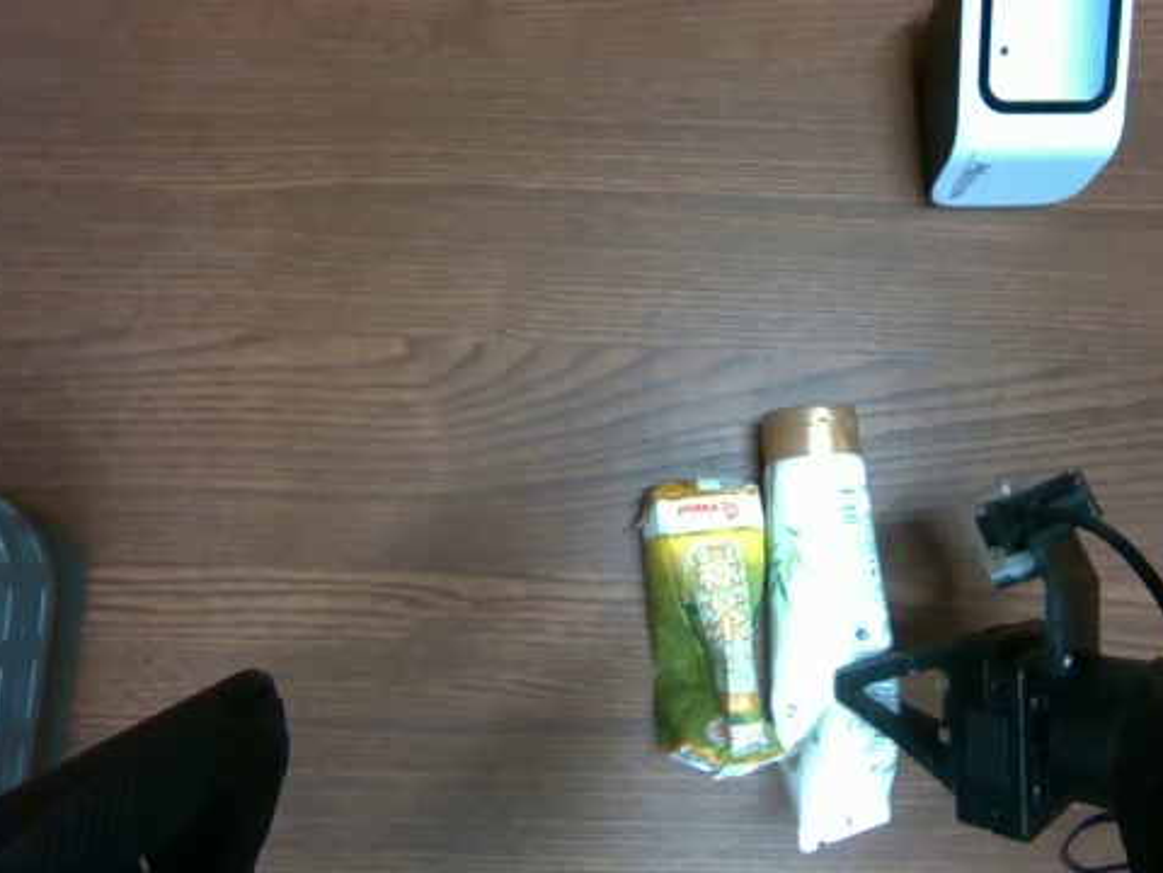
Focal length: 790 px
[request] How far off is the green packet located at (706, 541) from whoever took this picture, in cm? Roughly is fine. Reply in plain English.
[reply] Its depth is about 37 centimeters.
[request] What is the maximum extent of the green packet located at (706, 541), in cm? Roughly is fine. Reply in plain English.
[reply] Around 14 centimeters, longest side.
